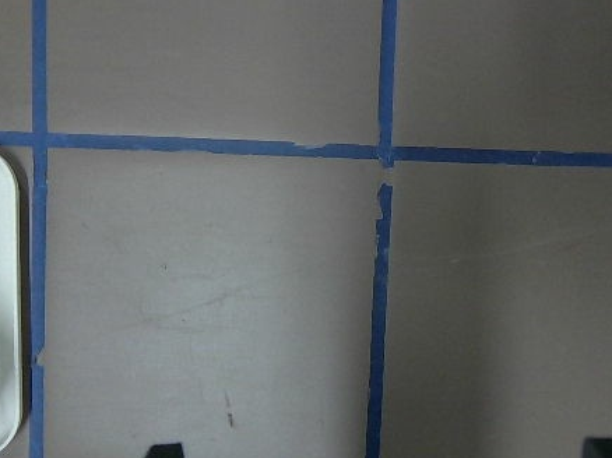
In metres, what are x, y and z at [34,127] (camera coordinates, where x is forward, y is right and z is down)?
(0.462, -0.191, -0.071)

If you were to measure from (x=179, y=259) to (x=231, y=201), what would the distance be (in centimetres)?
5.5

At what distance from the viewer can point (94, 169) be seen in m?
0.463

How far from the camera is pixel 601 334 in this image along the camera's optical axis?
0.459 metres

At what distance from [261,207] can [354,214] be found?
6.6 centimetres

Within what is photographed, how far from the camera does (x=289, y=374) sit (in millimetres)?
470

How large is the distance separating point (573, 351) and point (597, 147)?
0.147 meters

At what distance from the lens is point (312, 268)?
1.518ft

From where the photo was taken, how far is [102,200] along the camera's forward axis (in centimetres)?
46.4

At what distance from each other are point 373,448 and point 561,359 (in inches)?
5.92

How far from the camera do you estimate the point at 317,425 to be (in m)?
0.473

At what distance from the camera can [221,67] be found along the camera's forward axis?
452 mm

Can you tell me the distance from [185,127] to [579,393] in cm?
34.1

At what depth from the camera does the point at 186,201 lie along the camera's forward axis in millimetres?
462

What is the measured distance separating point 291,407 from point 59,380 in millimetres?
169

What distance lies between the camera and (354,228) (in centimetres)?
45.9

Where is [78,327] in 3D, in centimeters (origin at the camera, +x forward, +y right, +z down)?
(47.3, -16.3, 7.1)

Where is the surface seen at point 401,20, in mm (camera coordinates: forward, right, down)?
(444, 66, -145)
